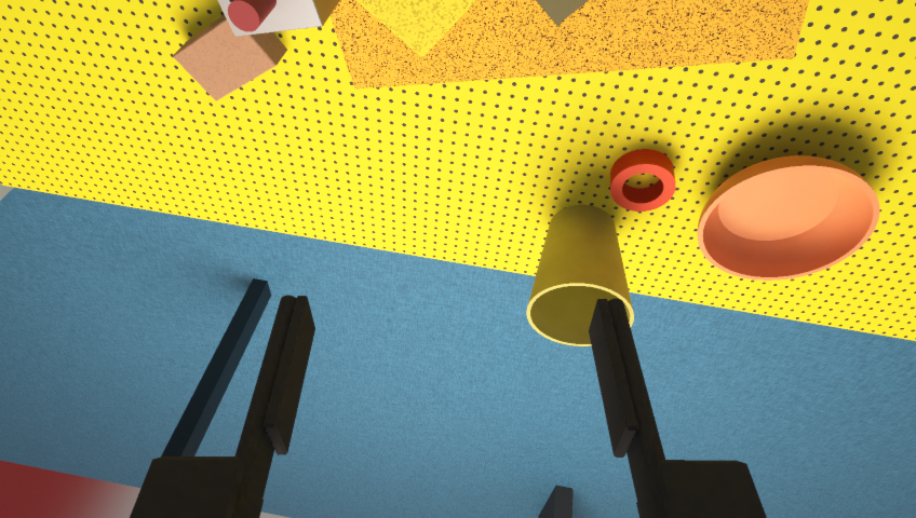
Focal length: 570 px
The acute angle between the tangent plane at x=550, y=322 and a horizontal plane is 83 degrees.
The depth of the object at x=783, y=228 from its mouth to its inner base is 2.9 cm.
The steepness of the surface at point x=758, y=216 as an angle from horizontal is 0 degrees.
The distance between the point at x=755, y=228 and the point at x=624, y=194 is 12.0 cm.
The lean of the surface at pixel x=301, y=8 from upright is 90 degrees.
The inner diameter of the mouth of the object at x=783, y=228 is 11.7 cm.
